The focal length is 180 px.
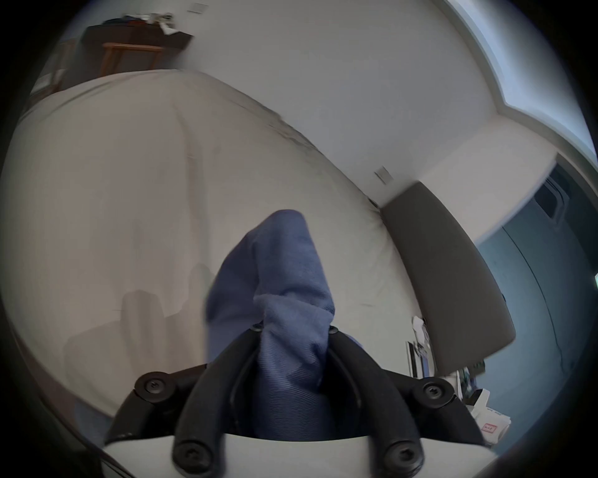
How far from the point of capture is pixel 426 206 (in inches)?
45.47

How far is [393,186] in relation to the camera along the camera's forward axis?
1.45m

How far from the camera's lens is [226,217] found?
0.32 metres

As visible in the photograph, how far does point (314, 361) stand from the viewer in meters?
0.07

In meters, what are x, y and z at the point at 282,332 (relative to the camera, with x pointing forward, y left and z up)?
(0.079, 0.008, -0.045)

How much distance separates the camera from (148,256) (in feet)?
0.59

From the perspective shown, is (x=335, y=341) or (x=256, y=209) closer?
(x=335, y=341)

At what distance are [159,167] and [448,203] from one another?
163.7 centimetres

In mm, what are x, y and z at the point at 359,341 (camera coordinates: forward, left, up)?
(368, -146, -245)

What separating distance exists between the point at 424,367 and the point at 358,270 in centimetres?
57.8

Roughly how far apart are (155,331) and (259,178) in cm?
43.3

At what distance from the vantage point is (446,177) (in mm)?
1129

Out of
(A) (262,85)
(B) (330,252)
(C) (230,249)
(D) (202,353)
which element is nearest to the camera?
(D) (202,353)

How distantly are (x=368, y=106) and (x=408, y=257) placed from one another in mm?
1147

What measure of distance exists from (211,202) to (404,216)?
4.761 ft

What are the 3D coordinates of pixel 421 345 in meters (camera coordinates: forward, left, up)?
(0.607, -0.573, -0.498)

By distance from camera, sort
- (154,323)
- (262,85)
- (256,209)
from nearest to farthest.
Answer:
(154,323) < (256,209) < (262,85)

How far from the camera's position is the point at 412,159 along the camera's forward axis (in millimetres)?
1246

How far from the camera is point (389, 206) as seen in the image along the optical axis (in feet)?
4.92

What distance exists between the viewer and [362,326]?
0.41 m

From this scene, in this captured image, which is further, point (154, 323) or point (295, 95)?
point (295, 95)

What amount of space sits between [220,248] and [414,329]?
86.6 centimetres

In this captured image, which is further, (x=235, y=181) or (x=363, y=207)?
(x=363, y=207)
